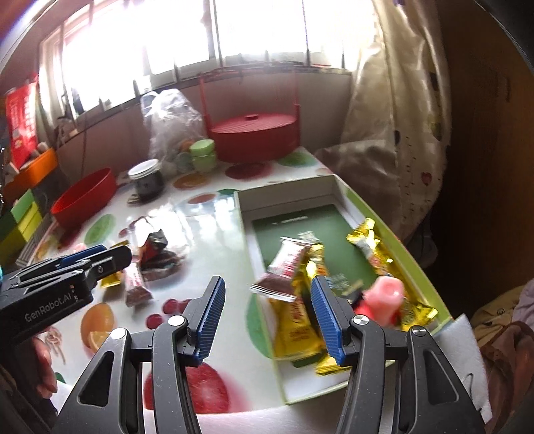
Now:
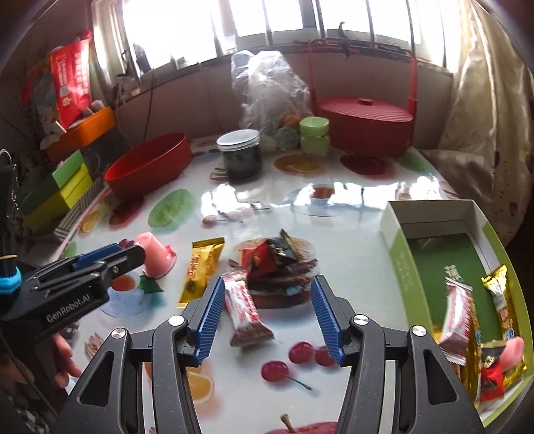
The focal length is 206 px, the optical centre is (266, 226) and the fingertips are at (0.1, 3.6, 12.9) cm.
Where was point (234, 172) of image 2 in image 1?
[142, 195]
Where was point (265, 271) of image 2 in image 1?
[150, 256]
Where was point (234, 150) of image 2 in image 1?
[139, 178]
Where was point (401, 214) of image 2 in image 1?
[248, 199]
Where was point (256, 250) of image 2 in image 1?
[145, 243]
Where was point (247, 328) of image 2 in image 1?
[133, 290]
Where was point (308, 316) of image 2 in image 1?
[176, 281]
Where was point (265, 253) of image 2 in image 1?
[148, 243]
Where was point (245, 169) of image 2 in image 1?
[150, 192]
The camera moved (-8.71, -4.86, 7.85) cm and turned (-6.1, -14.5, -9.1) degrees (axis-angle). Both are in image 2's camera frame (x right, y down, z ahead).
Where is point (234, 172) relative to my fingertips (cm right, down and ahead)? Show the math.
In image 1: (142, 195)
Lens distortion: too large to triangulate
Depth by eye ≈ 32.8 cm
Right of the camera ≈ -5.2 cm
Down from the camera ≈ -9.0 cm
From the fingertips = (right, down, depth) - fingertips = (-5.2, -9.0, 32.8) - (0.1, 3.6, 12.9) = (-5.3, -12.6, 19.9) cm
Would the fingertips close on that exact spot? no
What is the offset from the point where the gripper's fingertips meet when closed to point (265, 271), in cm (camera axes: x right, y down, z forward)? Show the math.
In image 1: (150, 256)
Lens distortion: too large to triangulate
Depth by eye ≈ 18.4 cm
Right of the camera = (x - centre x) * depth / focal length = (265 - 266) * 18.4 / 206 = -0.1 cm
Down from the camera = (y - centre y) * depth / focal length = (271 - 226) * 18.4 / 206 = 4.0 cm
From the fingertips = (right, down, depth) - fingertips = (-0.1, 4.0, 18.4) - (0.1, 3.6, 12.9) = (-0.2, 0.4, 5.5) cm
Would the fingertips close on that exact spot? no
